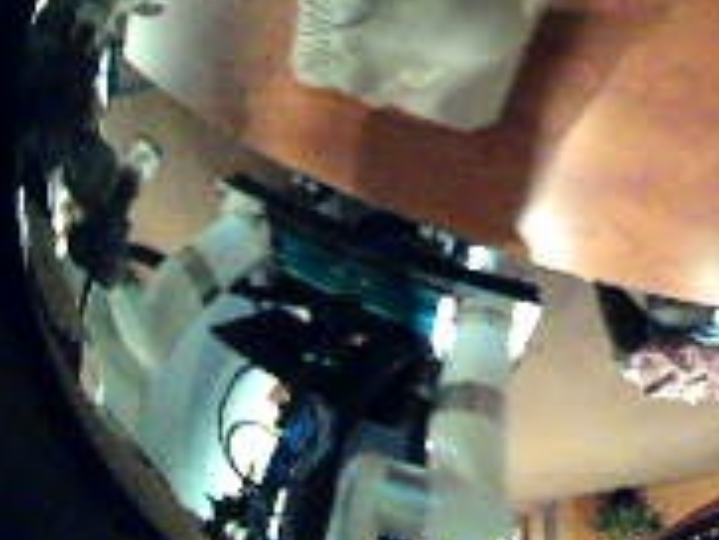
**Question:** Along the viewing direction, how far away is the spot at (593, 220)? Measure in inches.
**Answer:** Depth: 9.2 in.

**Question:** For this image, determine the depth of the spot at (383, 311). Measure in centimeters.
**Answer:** 55.4 cm or so.

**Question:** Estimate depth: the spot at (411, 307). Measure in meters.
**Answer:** Close to 0.515 m.

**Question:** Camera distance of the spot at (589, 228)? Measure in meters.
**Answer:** 0.240 m.

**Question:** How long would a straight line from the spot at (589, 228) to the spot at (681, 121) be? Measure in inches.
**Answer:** I'd say 5.8 in.

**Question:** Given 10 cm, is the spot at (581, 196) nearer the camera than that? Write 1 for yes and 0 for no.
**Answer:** 0

